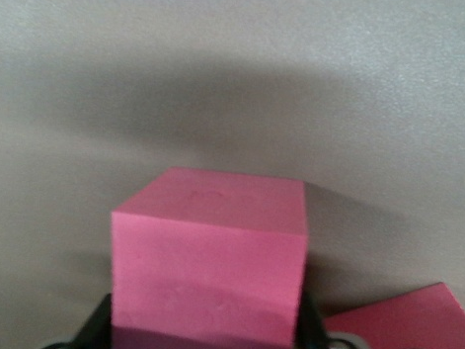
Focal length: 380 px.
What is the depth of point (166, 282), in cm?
10.9
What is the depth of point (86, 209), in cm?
18.1
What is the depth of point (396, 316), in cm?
15.4
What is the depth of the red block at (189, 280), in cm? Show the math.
Real size ≈ 5.4 cm
Edge pixels: (112, 272), (299, 292)
Size in the image = sqrt((299 - 112)^2 + (292 - 272)^2) = 188 px
Distance from the camera = focal length * real size / size in the image = 380 * 5.4 / 188 = 10.9 cm
